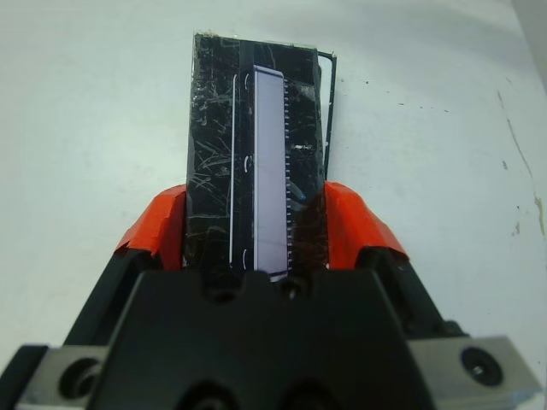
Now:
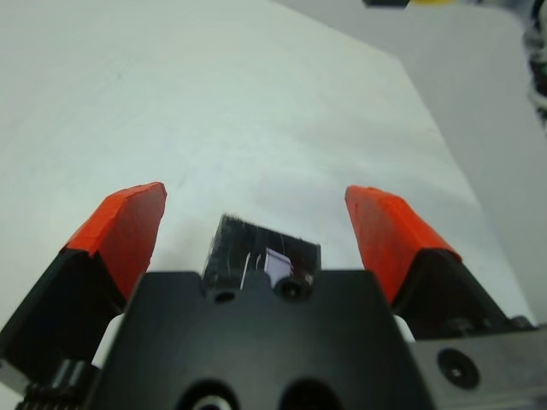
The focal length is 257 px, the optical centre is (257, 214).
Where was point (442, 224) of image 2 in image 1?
[475, 51]
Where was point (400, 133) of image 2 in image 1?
out of view
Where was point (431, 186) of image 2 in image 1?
[470, 17]
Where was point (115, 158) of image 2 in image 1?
[176, 31]
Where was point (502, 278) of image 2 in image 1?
[532, 96]
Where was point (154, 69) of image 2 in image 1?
out of view
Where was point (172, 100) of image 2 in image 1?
out of view
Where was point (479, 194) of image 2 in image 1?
[528, 24]
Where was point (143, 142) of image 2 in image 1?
[191, 15]
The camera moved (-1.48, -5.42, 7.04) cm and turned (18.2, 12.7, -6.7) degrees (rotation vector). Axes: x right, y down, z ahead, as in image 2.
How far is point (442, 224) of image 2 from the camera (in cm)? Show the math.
Match in image 1: (475, 51)
Lens distortion: too large to triangulate
Depth by eye ~ 23.4 cm
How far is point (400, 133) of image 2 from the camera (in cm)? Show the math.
Match in image 1: out of view, so can't triangulate
Depth by eye ~ 33.0 cm
